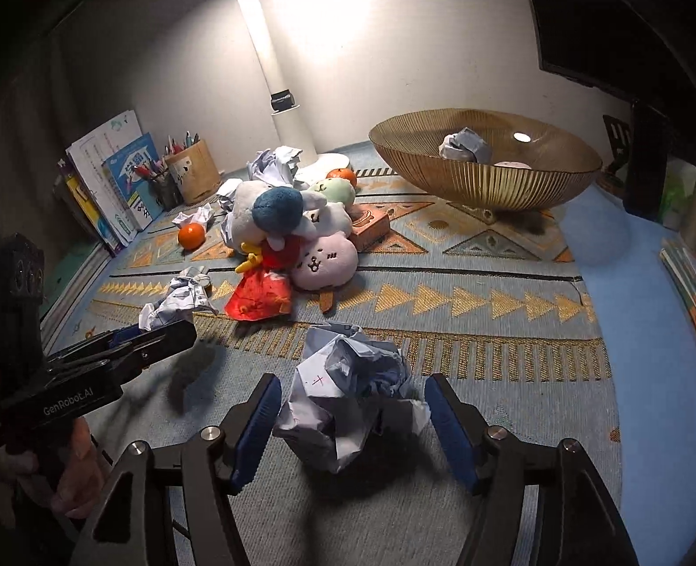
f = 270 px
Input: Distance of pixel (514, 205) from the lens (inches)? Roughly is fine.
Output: Around 8in.
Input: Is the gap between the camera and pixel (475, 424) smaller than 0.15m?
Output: Yes.
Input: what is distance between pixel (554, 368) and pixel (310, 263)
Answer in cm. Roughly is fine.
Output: Around 18cm.
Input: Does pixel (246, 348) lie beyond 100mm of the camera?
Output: Yes.
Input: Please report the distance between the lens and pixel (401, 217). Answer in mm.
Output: Around 264mm.
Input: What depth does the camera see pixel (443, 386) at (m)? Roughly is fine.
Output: Around 0.10m.
